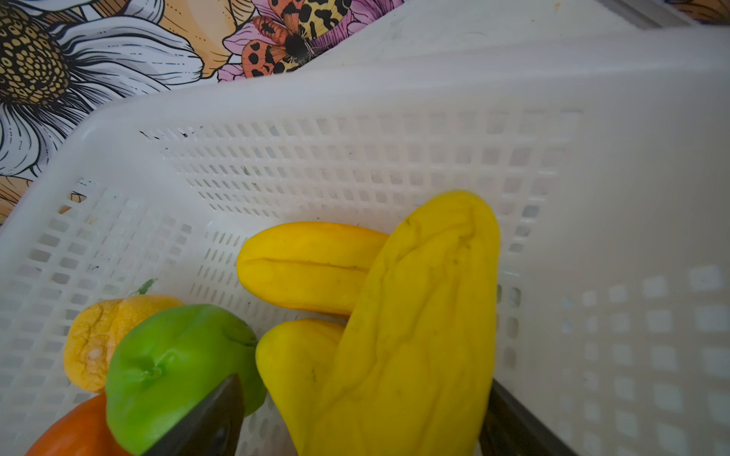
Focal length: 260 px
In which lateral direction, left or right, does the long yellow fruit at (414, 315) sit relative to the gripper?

right

